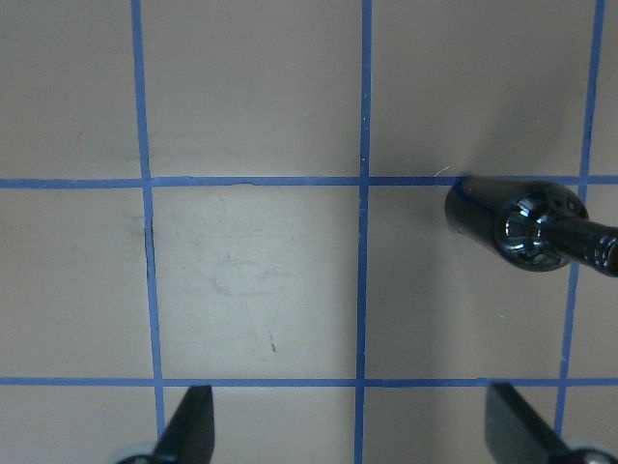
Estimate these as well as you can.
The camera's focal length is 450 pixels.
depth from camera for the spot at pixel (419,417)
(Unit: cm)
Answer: Around 54.1 cm
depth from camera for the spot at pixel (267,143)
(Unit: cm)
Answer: Around 49.0 cm
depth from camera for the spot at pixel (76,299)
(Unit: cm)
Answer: Around 52.0 cm
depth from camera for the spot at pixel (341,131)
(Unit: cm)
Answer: Around 48.8 cm
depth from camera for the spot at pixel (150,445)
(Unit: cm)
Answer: Around 55.0 cm
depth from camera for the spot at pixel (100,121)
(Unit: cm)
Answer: Around 48.8 cm
